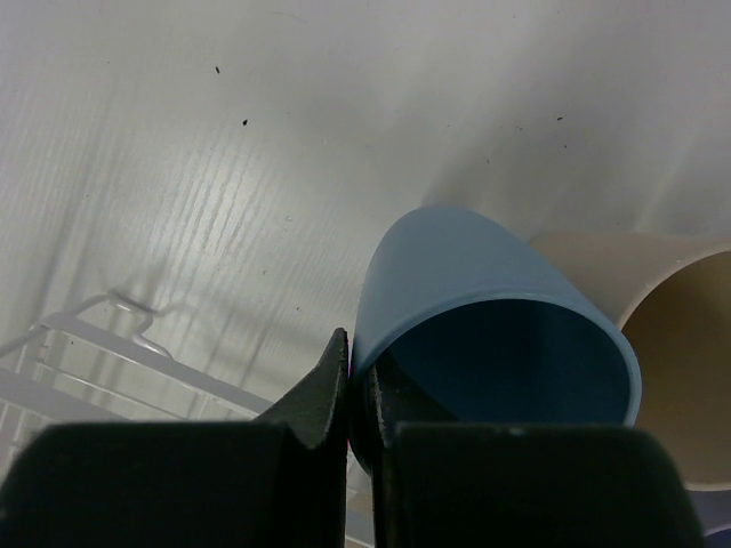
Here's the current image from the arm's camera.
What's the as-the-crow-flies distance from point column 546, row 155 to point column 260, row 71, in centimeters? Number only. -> 16.4
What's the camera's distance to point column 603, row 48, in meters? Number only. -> 0.239
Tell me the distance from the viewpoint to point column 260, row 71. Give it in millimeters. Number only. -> 237
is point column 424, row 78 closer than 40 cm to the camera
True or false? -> true
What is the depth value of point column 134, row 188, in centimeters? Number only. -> 25.0
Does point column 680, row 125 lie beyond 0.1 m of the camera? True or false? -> true
